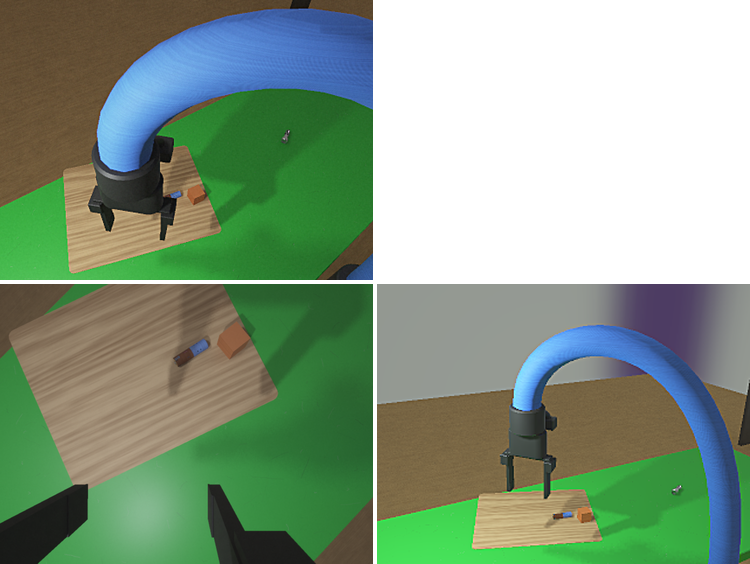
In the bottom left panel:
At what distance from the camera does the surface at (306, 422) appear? About 29.3 centimeters.
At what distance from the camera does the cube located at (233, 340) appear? About 27.1 centimeters.
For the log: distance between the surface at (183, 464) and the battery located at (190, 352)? About 15.4 centimeters.
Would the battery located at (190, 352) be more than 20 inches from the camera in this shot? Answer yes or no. No.
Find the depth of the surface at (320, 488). About 28.7 centimeters.
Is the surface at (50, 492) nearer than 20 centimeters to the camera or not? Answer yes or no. No.
